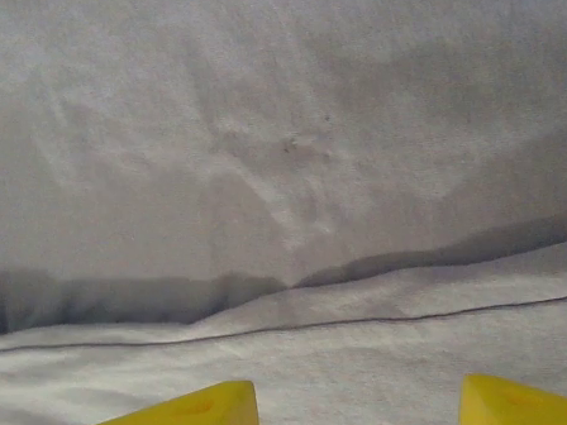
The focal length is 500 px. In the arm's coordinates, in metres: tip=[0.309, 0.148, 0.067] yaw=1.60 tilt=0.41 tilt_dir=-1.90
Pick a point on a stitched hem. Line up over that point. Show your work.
Stitched hem: pixel (453, 314)
Going straight down, the gripper lands at: (427, 286)
Offset right in the picture ~ 0.007 m
Offset up in the picture ~ -0.008 m
Picture right, in the arm's axes = (cos(yaw), sin(yaw)) = (cos(1.60), sin(1.60)) = (-0.029, 1.000)
Picture up, in the arm's axes = (-sin(yaw), cos(yaw)) = (-1.000, -0.029)
Move = offset right * picture right + offset up * picture up = 0.007 * (-0.029, 1.000) + (-0.008) * (-1.000, -0.029) = (0.008, 0.007) m
New position = tip + move = (0.309, 0.148) + (0.008, 0.007) = (0.317, 0.155) m
Distance to move = sqrt(0.008**2 + 0.007**2) = 0.011 m
Lined up before moving (within 0.02 m)? 0.011 < 0.02, so yes
